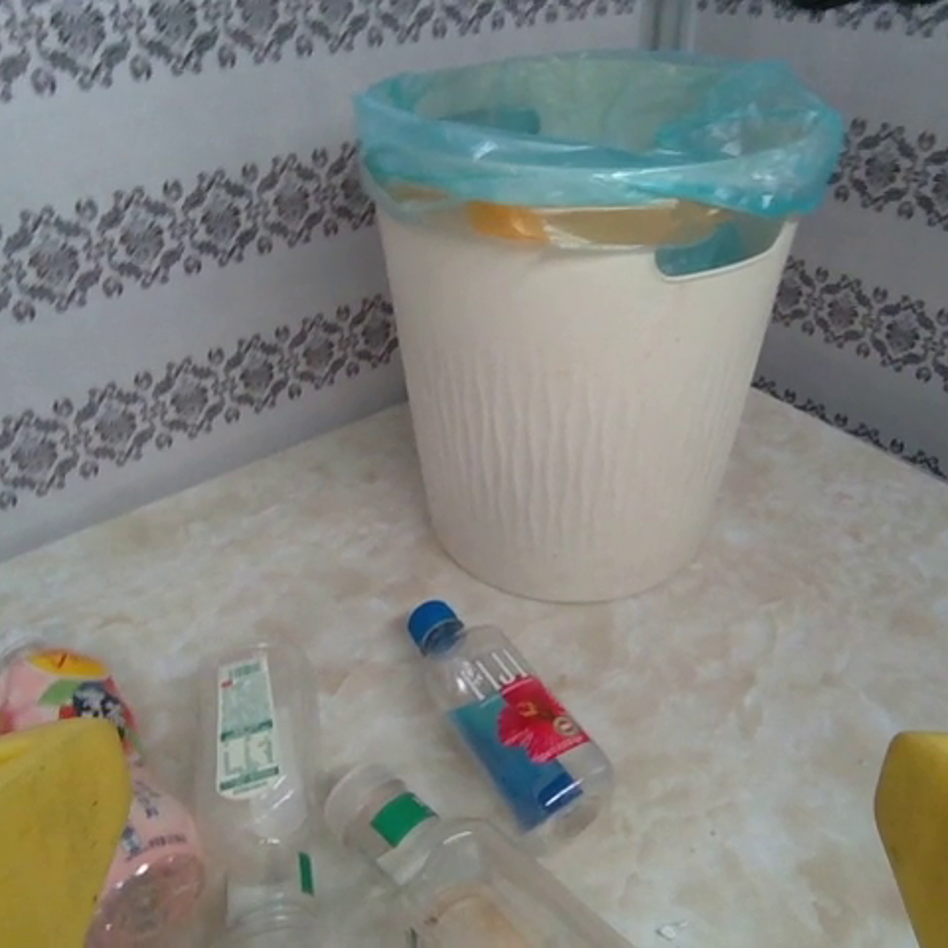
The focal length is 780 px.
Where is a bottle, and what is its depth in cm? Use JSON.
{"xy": [546, 769], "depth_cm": 38.1}
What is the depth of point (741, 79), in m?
0.49
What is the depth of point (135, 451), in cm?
62.2
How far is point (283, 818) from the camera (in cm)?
37.5
